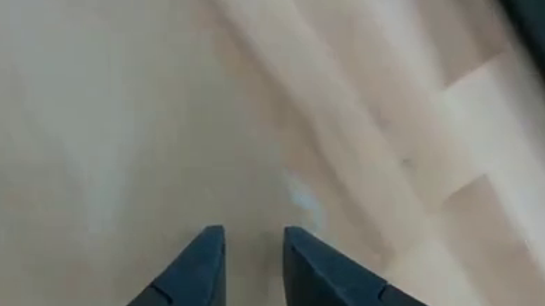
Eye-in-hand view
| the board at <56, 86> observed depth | 0.245 m |
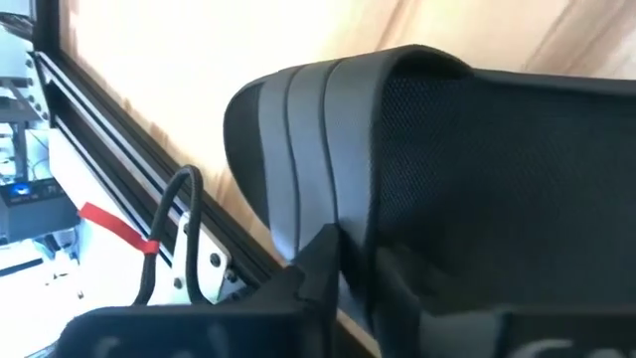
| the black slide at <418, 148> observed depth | 0.124 m |
